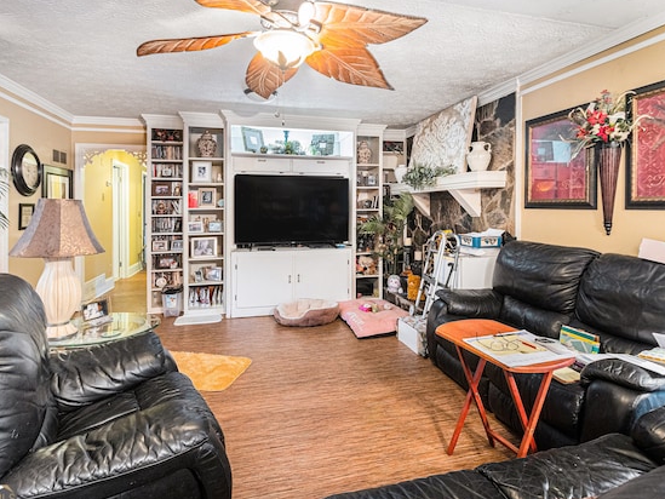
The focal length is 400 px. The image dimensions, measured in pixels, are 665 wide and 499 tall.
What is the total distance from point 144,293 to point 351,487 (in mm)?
5688

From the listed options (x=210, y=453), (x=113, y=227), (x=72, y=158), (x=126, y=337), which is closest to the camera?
(x=210, y=453)

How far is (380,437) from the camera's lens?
2.40m

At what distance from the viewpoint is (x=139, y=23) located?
103 inches

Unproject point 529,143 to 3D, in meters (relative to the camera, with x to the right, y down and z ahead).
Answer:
(1.78, -0.95, 3.62)

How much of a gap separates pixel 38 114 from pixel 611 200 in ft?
18.2

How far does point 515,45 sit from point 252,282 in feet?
12.2

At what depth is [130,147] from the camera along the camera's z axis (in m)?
5.32

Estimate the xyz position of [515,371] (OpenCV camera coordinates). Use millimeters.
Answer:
(801, 534, 1752)

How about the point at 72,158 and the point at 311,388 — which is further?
the point at 72,158

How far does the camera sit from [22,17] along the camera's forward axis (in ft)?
8.26

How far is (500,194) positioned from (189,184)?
3.74 m

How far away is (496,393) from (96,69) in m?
4.05

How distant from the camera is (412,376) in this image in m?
3.28

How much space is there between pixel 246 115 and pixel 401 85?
2058mm

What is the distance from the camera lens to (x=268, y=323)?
4.79 meters

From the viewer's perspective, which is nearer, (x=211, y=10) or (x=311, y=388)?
(x=211, y=10)

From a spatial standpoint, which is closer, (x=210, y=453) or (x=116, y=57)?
(x=210, y=453)

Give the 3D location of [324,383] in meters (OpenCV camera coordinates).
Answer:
(-0.07, 1.07, 3.17)

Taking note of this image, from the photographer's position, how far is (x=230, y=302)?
5.07 metres

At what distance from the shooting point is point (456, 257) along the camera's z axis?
3780 mm

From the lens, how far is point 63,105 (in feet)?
15.2

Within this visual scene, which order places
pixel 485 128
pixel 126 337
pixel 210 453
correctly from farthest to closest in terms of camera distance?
pixel 485 128 > pixel 126 337 > pixel 210 453
